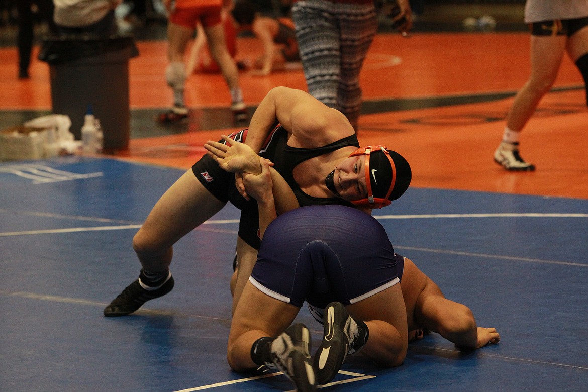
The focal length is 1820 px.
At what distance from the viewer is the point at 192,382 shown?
5742 millimetres

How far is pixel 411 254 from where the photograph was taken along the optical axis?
28.7ft

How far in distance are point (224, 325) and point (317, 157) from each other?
0.93 meters

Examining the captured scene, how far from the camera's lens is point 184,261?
8.74 m

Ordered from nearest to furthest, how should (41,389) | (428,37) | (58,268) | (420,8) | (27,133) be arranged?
(41,389), (58,268), (27,133), (428,37), (420,8)

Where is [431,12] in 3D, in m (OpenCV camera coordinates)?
(4.07, -5.42, 53.81)

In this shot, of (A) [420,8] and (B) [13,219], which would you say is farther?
(A) [420,8]

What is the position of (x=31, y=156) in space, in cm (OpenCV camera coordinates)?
(-209, -31, 1451)

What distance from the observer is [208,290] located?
7777mm

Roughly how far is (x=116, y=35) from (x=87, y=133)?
1131 mm

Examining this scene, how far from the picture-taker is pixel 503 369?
5.91 meters

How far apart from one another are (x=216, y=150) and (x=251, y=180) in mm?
346

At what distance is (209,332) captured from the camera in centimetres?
679

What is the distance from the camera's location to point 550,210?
34.2 ft

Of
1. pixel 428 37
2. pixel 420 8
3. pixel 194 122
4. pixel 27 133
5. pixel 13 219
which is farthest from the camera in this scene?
pixel 420 8

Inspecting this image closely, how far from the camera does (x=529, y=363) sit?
236 inches

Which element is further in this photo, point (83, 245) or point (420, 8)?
point (420, 8)

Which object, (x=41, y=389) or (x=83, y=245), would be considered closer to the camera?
(x=41, y=389)

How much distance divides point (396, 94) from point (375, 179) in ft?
52.6

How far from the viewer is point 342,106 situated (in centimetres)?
1166

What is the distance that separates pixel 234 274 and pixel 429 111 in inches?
475

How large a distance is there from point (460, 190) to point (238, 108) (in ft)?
20.0

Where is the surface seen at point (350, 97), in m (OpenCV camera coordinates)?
(0.36, -0.63, 11.53)
